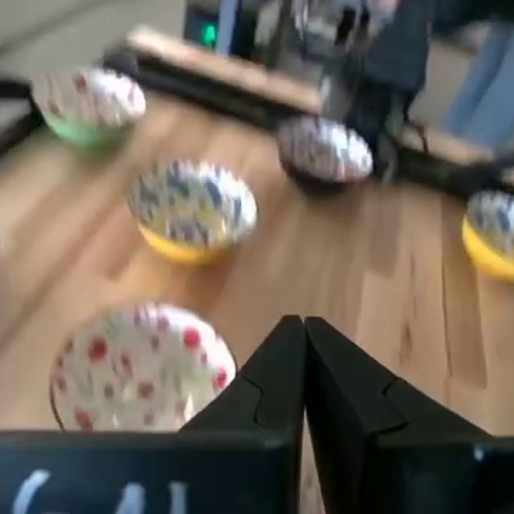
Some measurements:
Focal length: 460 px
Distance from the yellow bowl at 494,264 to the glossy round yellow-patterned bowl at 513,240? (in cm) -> 8.8 cm
